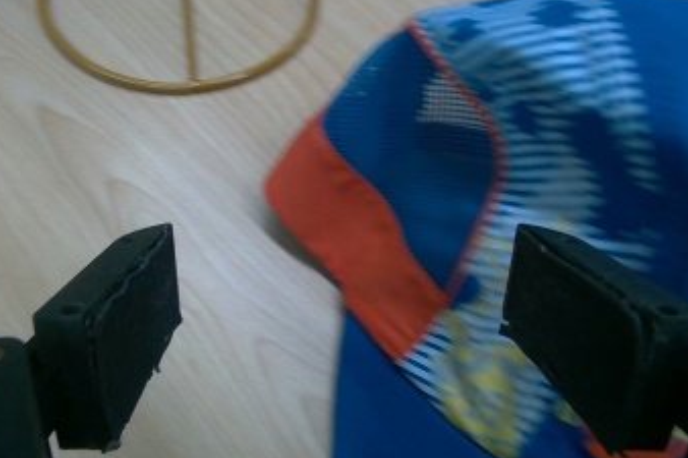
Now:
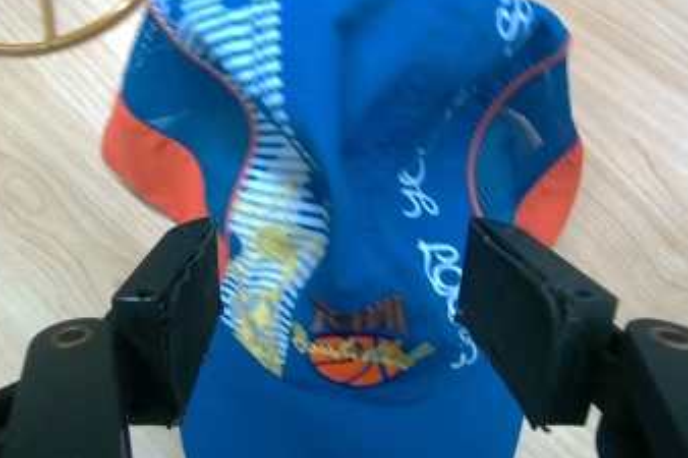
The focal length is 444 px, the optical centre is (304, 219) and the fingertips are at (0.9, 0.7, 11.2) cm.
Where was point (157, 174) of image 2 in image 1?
[330, 217]
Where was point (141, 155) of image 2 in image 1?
[319, 193]
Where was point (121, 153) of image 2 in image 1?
[293, 190]
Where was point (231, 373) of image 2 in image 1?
out of view
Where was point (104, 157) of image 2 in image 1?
[267, 196]
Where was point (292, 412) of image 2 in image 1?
out of view
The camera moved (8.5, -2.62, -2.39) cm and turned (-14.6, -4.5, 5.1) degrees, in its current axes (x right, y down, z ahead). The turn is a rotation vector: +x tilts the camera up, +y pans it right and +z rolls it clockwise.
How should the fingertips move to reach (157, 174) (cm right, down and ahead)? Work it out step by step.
Same point in image 1: (330, 217)
Lens distortion: small
With the camera's turn undone = (330, 217) rotated by (14.6, 4.5, -5.1) degrees = (361, 97)
Shift in x = 361 - 157 = 204 px
Pixels from centre = 361 - 304 = 57 px
Depth = (focal length * move right - pixels from centre * move ahead) / shift = (444 * 8.5 - 57 * (-2.39)) / 204 = (3774 - (-136.23)) / 204 = 3910.23 / 204 = 19.2 cm
Right of the camera = (x - centre x) * depth / focal length = (157 - 304) * 19.2 / 444 = -6.4 cm
Down from the camera = (y - centre y) * depth / focal length = (174 - 219) * 19.2 / 444 = -1.9 cm
Offset = (right, down, depth) - fingertips = (-6.4, -1.9, 19.2) - (0.9, 0.7, 11.2) = (-7.3, -2.6, 8.0) cm
Between the fingers? no
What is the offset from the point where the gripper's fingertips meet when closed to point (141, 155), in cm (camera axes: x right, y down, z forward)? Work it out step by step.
Same point in image 1: (319, 193)
Lens distortion: small
With the camera's turn undone = (319, 193) rotated by (14.6, 4.5, -5.1) degrees = (348, 72)
Shift in x = 348 - 141 = 207 px
Pixels from centre = 348 - 304 = 44 px
Depth = (focal length * move right - pixels from centre * move ahead) / shift = (444 * 8.5 - 44 * (-2.39)) / 207 = (3774 - (-105.16)) / 207 = 3879.16 / 207 = 18.7 cm
Right of the camera = (x - centre x) * depth / focal length = (141 - 304) * 18.7 / 444 = -6.9 cm
Down from the camera = (y - centre y) * depth / focal length = (155 - 219) * 18.7 / 444 = -2.7 cm
Offset = (right, down, depth) - fingertips = (-6.9, -2.7, 18.7) - (0.9, 0.7, 11.2) = (-7.8, -3.4, 7.5) cm
Between the fingers? no
